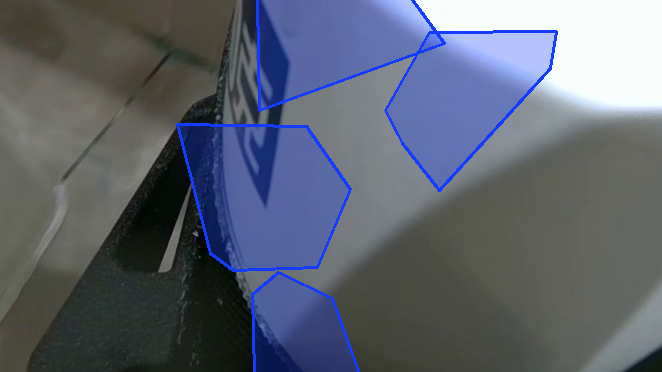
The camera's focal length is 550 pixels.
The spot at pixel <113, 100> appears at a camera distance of 39.7 cm.
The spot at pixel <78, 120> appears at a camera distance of 37.6 cm.
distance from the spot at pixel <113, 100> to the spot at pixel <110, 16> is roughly 8.8 cm
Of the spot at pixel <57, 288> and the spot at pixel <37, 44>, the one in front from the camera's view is the spot at pixel <57, 288>.
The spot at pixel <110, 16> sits 43.4 cm from the camera.
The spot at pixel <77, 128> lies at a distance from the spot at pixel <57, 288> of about 12.3 cm.
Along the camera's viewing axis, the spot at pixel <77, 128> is 37.3 cm out.
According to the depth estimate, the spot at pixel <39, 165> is 34.7 cm from the camera.
